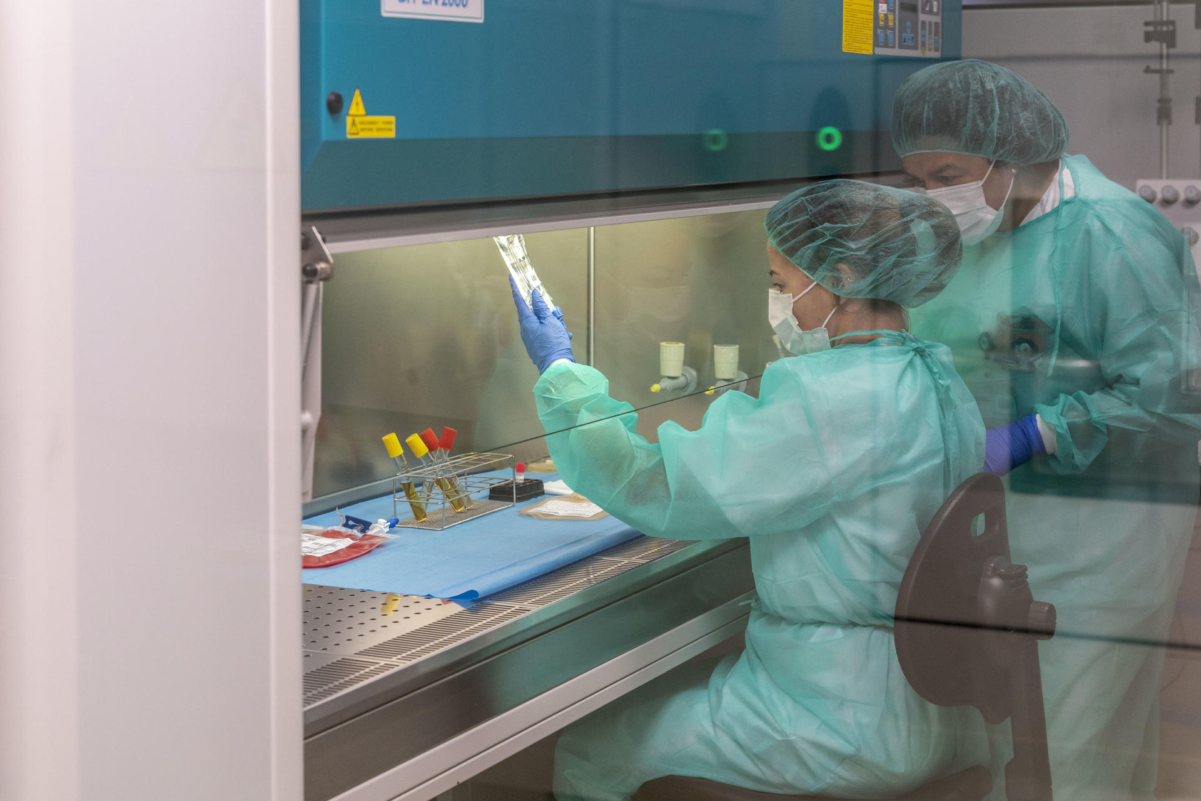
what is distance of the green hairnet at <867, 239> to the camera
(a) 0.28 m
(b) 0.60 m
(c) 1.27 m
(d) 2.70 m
d
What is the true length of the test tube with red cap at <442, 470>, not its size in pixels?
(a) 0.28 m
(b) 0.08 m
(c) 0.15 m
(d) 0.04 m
c
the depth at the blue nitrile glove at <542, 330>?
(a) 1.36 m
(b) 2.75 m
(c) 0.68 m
b
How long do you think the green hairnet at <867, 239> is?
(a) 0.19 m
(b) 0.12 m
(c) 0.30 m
c
